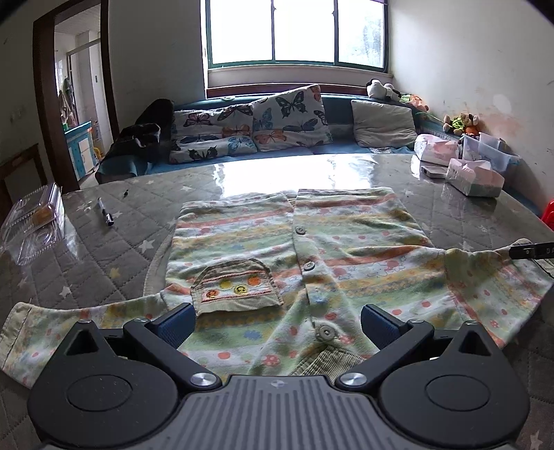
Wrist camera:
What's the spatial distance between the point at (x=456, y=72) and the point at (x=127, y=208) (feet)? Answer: Around 8.4 feet
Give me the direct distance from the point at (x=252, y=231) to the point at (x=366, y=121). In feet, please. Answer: Around 6.4 feet
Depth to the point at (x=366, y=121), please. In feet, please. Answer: Around 6.1 feet
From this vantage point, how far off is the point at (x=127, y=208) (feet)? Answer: Around 1.3 feet
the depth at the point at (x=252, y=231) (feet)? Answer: Around 1.1 feet
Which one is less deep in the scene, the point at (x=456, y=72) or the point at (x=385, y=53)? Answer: The point at (x=456, y=72)
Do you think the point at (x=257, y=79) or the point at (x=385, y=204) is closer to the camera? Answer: The point at (x=385, y=204)
